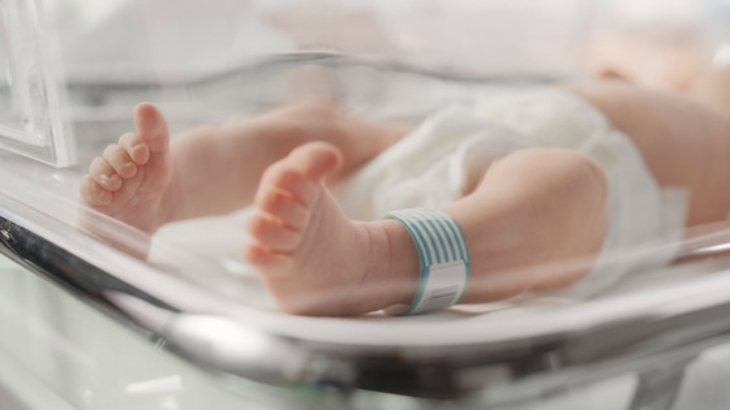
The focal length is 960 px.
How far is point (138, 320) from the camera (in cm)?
34.0
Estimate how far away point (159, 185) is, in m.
0.43
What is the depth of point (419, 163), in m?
0.47
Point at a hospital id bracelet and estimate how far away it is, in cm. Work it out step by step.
Location: (434, 260)
Opposite edges: (433, 210), (437, 310)
Span in pixels = √((437 - 433)² + (310 - 210)²) = 100 px
Real span ≈ 4.2 cm
Distance = focal length × real span / span in pixels = 960 × 4.2 / 100 = 40.3 cm
